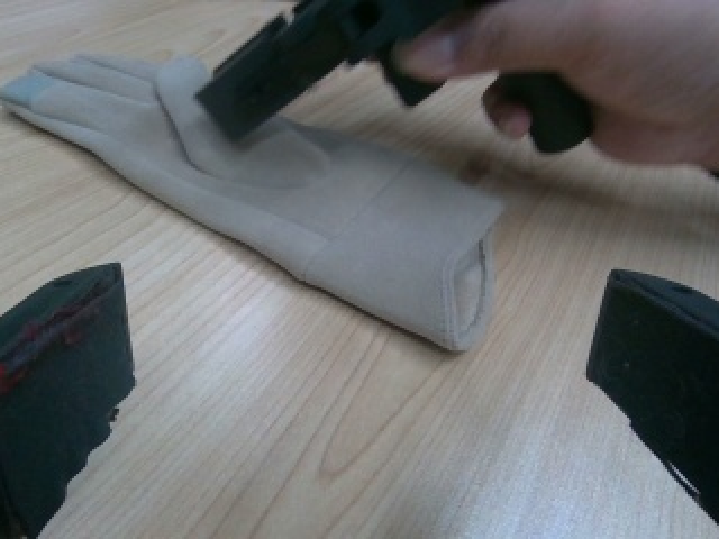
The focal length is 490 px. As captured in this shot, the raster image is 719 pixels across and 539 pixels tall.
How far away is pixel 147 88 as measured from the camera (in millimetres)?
215

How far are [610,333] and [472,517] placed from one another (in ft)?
0.208

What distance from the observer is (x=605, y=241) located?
0.708 ft

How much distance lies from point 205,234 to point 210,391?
68 mm

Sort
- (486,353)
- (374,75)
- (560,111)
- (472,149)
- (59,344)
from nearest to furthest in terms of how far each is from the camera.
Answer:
(59,344), (486,353), (560,111), (472,149), (374,75)

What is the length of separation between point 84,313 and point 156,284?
0.095 metres

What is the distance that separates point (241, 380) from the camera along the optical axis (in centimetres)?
14.0

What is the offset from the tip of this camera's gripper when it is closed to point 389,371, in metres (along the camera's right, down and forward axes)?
(0.009, 0.025, 0.039)

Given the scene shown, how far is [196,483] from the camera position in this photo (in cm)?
11.8

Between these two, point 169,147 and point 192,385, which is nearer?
point 192,385

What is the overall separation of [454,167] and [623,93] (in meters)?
0.082

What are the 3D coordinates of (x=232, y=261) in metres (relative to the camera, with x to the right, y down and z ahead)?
(-0.046, -0.003, 0.174)

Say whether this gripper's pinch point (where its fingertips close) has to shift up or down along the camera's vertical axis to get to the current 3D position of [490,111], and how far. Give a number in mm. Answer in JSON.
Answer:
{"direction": "up", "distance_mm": 71}

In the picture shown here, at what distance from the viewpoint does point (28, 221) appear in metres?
0.171

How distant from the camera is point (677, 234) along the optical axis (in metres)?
0.227

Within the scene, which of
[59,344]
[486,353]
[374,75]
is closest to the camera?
[59,344]

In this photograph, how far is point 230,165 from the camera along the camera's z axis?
0.646 feet

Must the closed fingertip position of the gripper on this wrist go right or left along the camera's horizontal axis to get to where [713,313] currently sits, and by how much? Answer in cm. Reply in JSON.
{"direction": "right", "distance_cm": 5.2}

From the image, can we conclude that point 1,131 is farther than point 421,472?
Yes

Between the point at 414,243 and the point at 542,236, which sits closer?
the point at 414,243

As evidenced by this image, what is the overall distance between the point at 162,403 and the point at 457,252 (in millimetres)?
111

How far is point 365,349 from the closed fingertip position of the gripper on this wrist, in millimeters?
47

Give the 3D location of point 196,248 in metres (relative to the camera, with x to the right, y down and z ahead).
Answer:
(-0.061, -0.008, 0.176)

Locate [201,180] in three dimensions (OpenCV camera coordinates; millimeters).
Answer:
(-65, -36, 194)

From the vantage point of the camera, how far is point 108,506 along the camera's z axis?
4.37 inches

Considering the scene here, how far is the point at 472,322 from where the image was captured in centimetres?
16.5

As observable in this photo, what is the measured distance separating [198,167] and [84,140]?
2.19 inches
